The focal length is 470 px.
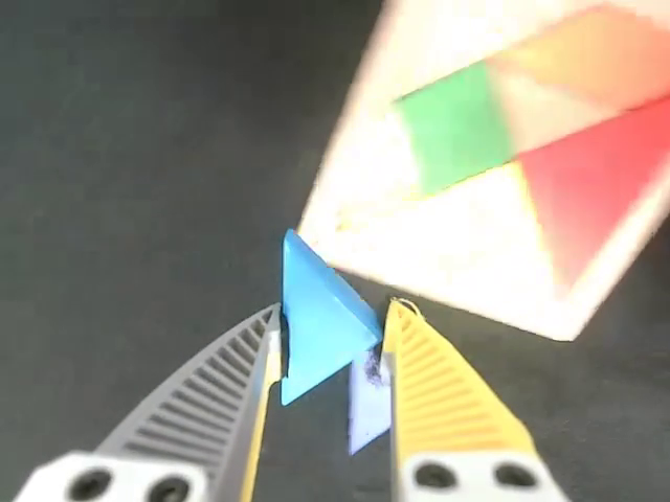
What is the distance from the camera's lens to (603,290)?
0.189 m

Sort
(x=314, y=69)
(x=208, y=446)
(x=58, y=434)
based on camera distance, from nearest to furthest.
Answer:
(x=208, y=446) < (x=314, y=69) < (x=58, y=434)

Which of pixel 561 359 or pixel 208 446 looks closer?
pixel 208 446

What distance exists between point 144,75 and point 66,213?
6.7 cm

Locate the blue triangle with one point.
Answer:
(319, 319)

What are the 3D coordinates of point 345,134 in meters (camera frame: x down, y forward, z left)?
(-0.040, 0.170, -0.008)

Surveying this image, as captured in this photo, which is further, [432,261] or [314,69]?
[432,261]

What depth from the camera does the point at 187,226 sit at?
0.191 metres

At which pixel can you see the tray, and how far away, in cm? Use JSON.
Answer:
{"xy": [351, 200], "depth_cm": 18.0}

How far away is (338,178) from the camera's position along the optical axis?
17.6cm

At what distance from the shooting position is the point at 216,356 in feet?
0.337

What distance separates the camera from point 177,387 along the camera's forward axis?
93mm

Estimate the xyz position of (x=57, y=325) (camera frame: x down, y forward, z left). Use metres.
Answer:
(0.036, 0.216, 0.120)

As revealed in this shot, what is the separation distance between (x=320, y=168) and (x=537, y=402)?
0.477ft

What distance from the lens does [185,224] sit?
0.627ft

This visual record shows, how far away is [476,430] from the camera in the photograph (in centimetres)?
8.5

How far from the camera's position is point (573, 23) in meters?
0.152

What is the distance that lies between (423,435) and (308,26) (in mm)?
132

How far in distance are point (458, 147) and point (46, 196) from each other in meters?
0.160
